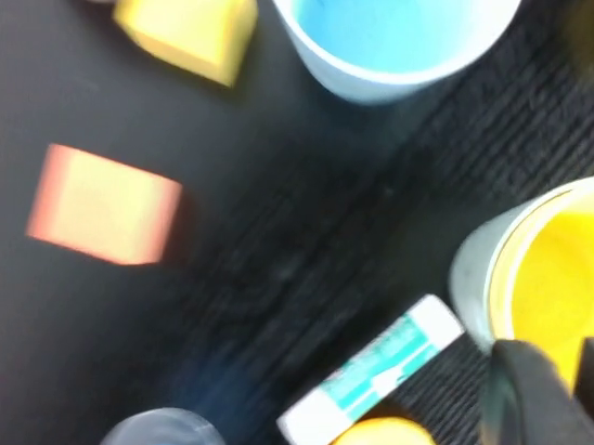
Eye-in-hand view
**Question:** How far does pixel x=210, y=424 sit from pixel x=430, y=236 (cm)? Digits only.
**Answer:** 12.4

**Question:** please estimate depth for the yellow cup @ x=562, y=269
Use cm. Digits only.
**Answer:** 27.1

**Question:** Let me know the depth of pixel x=274, y=265. Use cm. Digits only.
**Answer:** 28.6

